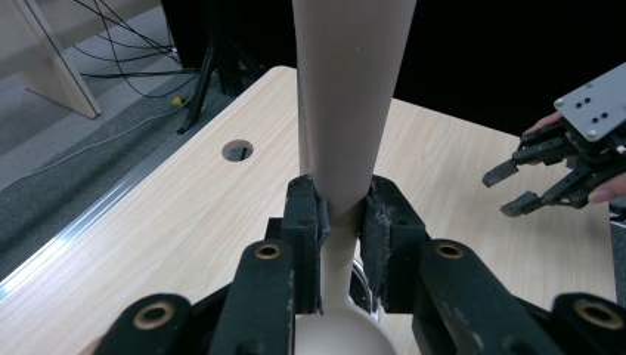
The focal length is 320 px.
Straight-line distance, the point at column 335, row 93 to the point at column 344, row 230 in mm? 53
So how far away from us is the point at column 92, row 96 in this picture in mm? 1478
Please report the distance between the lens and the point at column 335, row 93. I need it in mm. 66
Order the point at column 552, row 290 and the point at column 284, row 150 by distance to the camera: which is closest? point at column 552, row 290
